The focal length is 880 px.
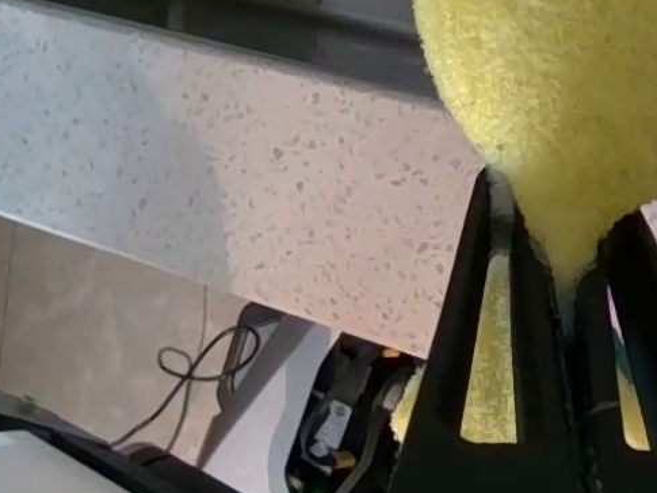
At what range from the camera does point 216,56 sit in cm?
37.9

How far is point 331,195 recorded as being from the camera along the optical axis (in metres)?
0.364

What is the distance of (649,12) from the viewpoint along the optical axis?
3.83 inches

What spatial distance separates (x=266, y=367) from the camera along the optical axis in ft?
3.819

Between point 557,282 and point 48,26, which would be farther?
point 48,26

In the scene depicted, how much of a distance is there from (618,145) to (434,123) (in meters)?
0.243

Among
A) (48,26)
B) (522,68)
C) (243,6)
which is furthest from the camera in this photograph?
(243,6)

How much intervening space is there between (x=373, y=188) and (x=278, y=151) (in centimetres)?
4.5

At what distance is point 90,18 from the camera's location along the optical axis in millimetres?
408

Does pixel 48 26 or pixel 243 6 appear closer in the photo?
pixel 48 26

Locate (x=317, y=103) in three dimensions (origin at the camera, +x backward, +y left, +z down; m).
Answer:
(-0.361, 0.004, -0.059)

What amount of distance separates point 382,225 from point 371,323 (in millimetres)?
41

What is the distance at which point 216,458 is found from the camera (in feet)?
3.941

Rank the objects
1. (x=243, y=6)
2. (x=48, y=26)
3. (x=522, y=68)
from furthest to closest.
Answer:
1. (x=243, y=6)
2. (x=48, y=26)
3. (x=522, y=68)

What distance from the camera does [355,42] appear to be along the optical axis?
545 mm

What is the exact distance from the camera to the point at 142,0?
1.816 ft

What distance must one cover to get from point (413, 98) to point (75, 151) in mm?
165

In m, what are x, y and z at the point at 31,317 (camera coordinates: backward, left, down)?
(-1.684, 0.526, 0.125)

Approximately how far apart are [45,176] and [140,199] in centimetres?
5.3

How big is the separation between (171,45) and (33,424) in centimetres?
23.9

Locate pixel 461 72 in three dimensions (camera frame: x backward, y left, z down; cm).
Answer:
(-10.6, -1.6, -2.2)

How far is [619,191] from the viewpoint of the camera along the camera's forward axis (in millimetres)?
102
